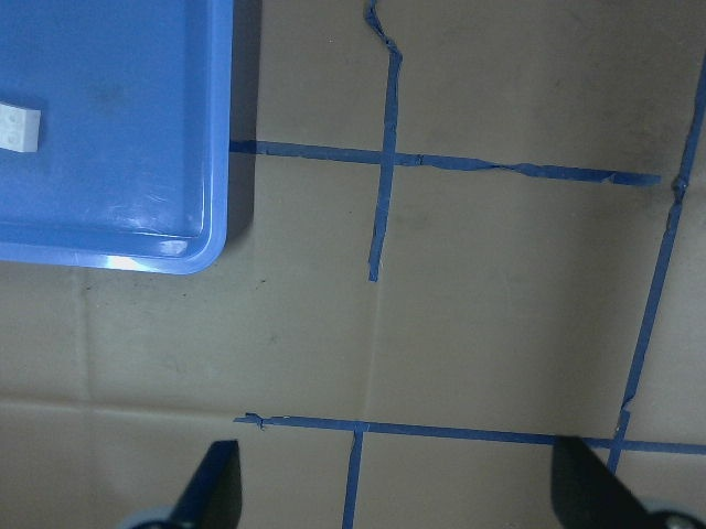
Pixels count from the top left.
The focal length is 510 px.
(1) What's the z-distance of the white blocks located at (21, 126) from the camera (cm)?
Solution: Close to 38.3 cm.
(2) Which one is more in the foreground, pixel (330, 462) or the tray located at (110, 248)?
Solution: Pretty sure it's the tray located at (110, 248).
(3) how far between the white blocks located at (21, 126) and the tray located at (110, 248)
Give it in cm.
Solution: That's roughly 11.0 cm.
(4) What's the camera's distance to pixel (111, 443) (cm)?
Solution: Its depth is about 47.1 cm.
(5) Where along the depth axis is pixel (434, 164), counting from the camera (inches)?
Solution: It's about 16.1 in away.
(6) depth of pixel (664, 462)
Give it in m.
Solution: Maybe 0.479 m.
